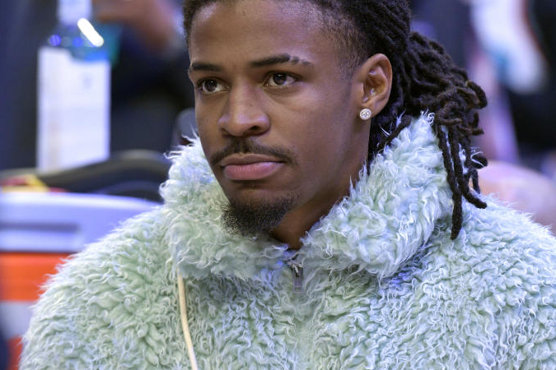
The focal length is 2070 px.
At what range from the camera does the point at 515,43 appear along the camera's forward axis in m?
7.98

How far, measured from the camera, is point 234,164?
3.50 meters

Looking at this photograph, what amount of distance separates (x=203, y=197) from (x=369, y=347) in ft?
1.61

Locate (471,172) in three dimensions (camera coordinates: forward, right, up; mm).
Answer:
(3736, 349, 23)

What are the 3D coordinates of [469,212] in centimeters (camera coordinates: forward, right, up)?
(372, 34, -5)

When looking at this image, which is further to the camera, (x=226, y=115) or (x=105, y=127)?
(x=105, y=127)

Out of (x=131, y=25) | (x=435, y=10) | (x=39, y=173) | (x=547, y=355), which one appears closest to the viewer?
(x=547, y=355)

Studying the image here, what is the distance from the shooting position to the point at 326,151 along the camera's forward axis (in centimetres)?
354

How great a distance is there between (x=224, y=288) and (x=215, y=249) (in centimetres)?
13

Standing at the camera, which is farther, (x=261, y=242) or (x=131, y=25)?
(x=131, y=25)

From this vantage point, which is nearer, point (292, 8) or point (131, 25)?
point (292, 8)

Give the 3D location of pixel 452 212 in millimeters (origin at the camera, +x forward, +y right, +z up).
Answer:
(3641, 307, -49)

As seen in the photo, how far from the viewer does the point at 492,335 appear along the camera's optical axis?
342 centimetres

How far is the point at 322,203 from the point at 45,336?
546 millimetres

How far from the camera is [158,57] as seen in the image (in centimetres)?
618

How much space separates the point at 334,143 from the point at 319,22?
0.71 feet

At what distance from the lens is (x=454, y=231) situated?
11.9ft

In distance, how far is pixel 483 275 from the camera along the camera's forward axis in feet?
11.6

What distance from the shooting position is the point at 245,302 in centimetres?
365

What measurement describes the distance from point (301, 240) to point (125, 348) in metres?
0.37

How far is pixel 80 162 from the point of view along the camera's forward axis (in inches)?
231

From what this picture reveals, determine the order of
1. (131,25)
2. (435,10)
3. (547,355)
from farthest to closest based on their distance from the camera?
(435,10) → (131,25) → (547,355)

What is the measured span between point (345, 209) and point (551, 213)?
157 cm
